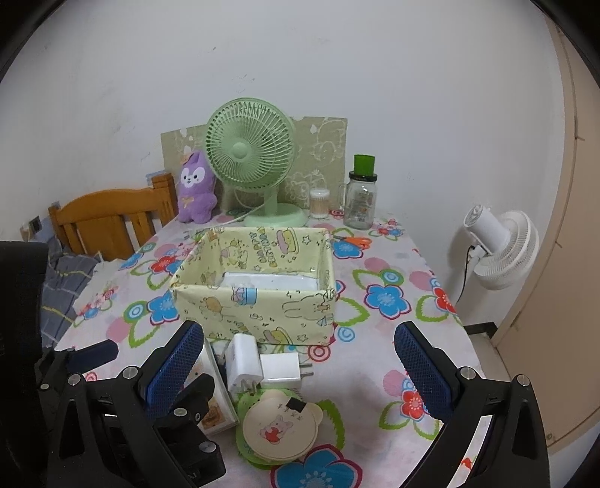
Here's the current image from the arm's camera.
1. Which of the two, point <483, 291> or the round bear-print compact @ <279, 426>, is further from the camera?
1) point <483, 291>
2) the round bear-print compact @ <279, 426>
1
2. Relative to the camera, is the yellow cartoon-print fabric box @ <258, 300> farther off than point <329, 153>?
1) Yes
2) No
2
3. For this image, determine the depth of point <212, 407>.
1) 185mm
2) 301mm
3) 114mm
1
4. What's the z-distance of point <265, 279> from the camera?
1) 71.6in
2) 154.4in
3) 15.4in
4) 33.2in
3
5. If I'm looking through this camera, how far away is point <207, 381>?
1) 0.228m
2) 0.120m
2
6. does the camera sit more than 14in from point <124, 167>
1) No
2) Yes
2
